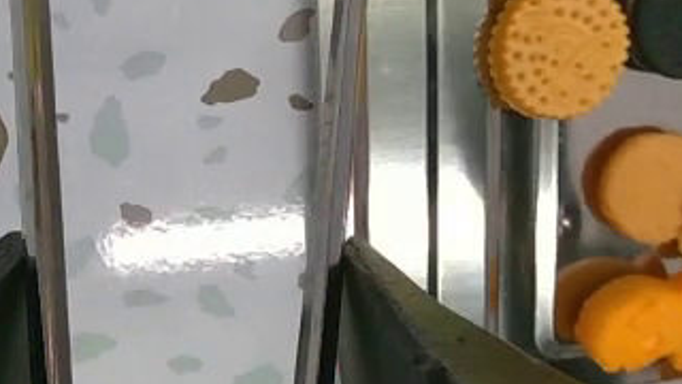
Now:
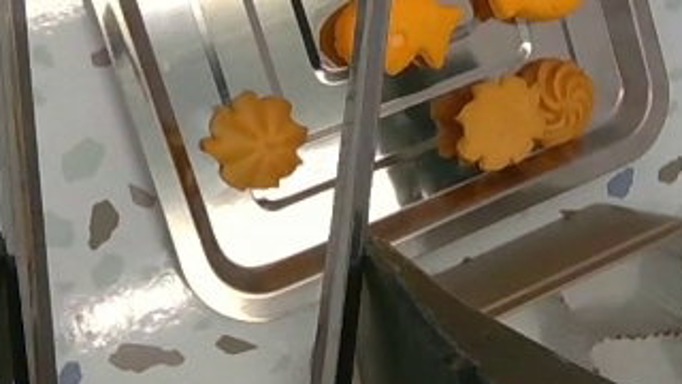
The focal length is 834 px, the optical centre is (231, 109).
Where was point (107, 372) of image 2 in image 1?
out of view
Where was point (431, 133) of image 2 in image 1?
out of view
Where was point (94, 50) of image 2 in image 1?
[305, 270]
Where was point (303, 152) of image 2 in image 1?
out of view
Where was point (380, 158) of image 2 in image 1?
out of view
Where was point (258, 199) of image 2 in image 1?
out of view
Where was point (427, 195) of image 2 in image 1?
out of view
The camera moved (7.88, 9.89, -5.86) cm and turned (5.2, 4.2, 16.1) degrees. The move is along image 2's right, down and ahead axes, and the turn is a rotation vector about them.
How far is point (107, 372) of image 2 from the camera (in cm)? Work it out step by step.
Same point in image 1: out of view, so can't triangulate
Estimated depth ≈ 34.6 cm
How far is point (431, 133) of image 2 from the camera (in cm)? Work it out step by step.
Same point in image 1: out of view, so can't triangulate
Estimated depth ≈ 38.5 cm
